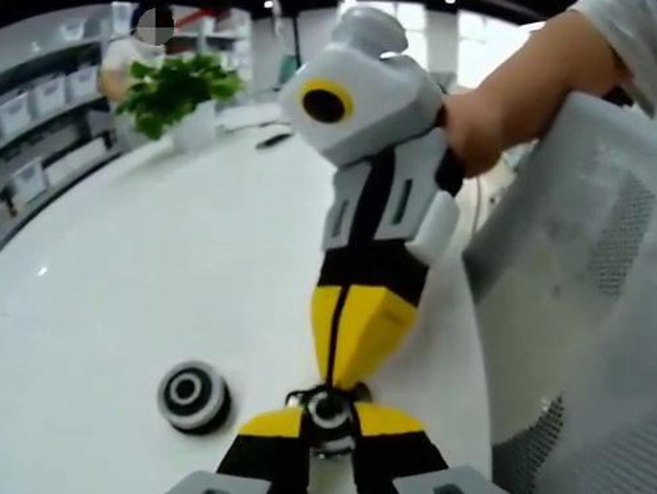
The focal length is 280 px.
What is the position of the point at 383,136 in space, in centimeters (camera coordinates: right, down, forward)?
(2.9, -6.0, 13.9)

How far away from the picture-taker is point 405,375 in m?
0.146

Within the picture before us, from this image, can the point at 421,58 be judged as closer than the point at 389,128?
No

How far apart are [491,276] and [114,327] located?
33.8 centimetres

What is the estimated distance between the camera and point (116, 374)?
0.470ft

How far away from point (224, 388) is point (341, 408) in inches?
2.57

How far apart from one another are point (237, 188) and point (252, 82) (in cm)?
412.7

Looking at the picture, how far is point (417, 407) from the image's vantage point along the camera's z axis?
129mm

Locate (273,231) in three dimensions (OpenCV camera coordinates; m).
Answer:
(-0.056, -0.016, 0.280)

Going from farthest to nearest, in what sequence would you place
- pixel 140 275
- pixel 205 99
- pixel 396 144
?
pixel 205 99 → pixel 140 275 → pixel 396 144

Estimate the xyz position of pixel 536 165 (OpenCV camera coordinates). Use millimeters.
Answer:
(171, -74, 177)

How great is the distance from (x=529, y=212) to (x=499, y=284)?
6.9 cm

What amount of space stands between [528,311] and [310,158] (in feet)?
1.356

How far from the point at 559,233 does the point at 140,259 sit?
1.306 ft

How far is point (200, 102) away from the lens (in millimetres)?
616

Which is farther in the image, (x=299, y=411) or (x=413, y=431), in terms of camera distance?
(x=299, y=411)

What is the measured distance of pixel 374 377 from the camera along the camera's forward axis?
0.482 feet

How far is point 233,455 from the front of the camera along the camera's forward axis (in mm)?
59

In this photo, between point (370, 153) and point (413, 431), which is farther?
point (370, 153)

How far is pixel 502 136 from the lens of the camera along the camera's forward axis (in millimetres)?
168

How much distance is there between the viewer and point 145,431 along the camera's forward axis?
0.112 metres

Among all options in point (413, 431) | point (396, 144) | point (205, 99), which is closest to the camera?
point (413, 431)

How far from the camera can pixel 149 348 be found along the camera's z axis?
164 mm
